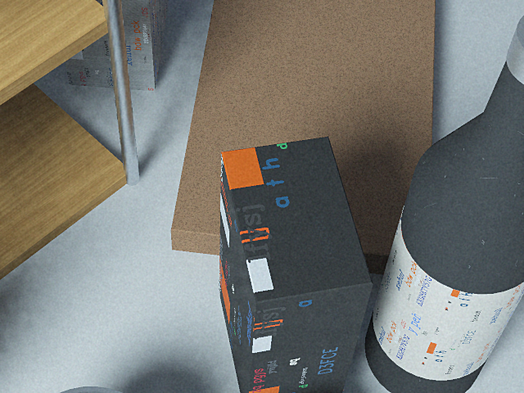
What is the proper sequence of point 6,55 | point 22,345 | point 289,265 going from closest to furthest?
point 289,265, point 6,55, point 22,345

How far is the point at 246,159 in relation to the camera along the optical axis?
0.542 meters

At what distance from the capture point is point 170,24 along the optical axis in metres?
0.807

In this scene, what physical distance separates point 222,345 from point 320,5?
0.932 feet

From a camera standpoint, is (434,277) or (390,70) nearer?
(434,277)

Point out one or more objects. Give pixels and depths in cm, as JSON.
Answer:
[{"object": "box", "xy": [290, 268], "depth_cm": 50.7}]

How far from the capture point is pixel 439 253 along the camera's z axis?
1.644 ft

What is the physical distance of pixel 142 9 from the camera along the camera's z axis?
2.282 ft

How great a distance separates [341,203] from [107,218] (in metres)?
0.232

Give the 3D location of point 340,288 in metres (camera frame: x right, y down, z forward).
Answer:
(0.038, 0.045, 0.503)

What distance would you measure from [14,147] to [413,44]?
0.993ft

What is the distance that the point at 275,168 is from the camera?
539 mm

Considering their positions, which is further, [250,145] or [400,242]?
[250,145]

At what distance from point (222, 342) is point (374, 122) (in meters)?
0.193

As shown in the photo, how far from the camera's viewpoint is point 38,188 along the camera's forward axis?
0.706 meters

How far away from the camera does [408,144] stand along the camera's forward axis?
0.719 metres

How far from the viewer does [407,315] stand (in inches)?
22.27

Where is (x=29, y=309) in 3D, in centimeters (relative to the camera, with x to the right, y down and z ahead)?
(-15.1, 7.3, 66.7)
